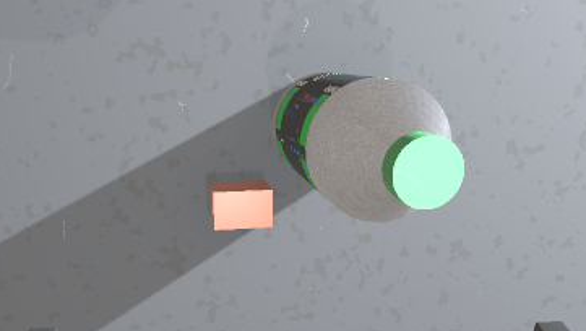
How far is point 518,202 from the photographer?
46.3cm

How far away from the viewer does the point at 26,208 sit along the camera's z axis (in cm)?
39.5

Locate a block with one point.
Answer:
(241,205)

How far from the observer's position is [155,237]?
0.415 meters

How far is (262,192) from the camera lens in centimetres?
39.1

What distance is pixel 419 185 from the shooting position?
9.93 inches

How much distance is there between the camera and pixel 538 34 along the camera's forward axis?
444 mm

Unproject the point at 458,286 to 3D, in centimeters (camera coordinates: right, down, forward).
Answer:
(12.4, 9.2, 46.6)

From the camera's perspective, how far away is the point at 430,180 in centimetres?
25.3

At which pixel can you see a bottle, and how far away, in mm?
(369, 143), 274 mm

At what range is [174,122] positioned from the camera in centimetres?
40.5
